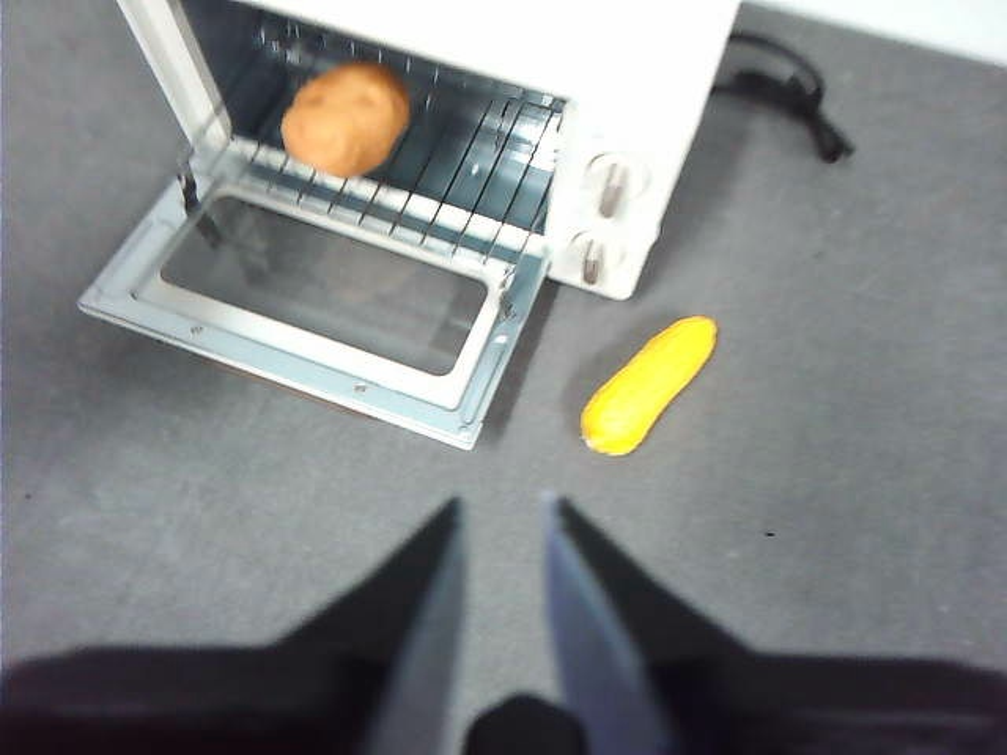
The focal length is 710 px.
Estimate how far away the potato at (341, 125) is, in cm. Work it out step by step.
Physical size ≈ 8.2 cm
Edges: (315, 169), (380, 64)
Size in the image = sqrt((380 - 315)^2 + (169 - 64)^2) = 123 px
Distance from the camera = focal length * physical size / size in the image = 710 * 8.2 / 123 = 47.3 cm
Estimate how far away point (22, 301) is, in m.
0.53
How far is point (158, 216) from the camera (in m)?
0.55
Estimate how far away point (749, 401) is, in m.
0.53
